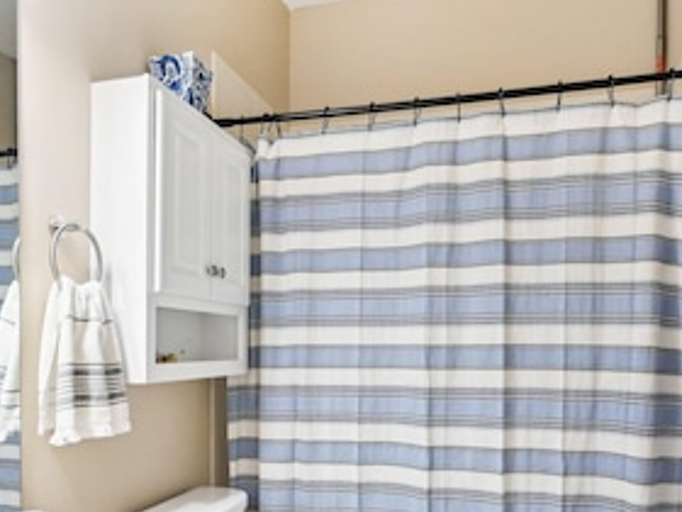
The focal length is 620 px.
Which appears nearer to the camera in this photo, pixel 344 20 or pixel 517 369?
pixel 517 369

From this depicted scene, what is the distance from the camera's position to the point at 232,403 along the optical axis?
6.18 ft

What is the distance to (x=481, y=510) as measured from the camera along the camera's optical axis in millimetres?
1663

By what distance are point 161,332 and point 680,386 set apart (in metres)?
1.37

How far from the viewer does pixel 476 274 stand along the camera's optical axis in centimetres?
176

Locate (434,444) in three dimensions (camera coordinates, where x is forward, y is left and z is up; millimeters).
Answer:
(1725, -263, -547)

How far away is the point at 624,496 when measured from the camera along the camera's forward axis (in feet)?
5.24

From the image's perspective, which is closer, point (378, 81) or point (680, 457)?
point (680, 457)

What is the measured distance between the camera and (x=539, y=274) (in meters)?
1.74

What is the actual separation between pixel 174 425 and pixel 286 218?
706mm

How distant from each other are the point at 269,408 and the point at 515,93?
1130mm

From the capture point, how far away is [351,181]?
1877 millimetres

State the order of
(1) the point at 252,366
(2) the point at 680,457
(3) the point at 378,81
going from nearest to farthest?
(2) the point at 680,457
(1) the point at 252,366
(3) the point at 378,81

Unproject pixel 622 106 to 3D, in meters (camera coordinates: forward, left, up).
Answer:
(1.75, -0.72, 0.37)

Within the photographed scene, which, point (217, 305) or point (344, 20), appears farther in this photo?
point (344, 20)

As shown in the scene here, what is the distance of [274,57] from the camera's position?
2.68 meters

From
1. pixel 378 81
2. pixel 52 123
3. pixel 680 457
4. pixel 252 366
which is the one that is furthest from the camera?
pixel 378 81

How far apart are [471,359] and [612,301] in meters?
0.39

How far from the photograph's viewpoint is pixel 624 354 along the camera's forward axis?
1655 mm

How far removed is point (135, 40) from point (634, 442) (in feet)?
5.47

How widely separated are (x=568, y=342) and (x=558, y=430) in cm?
24

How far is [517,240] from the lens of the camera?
1.77 metres

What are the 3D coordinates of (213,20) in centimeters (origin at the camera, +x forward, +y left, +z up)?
(215, 43, 74)
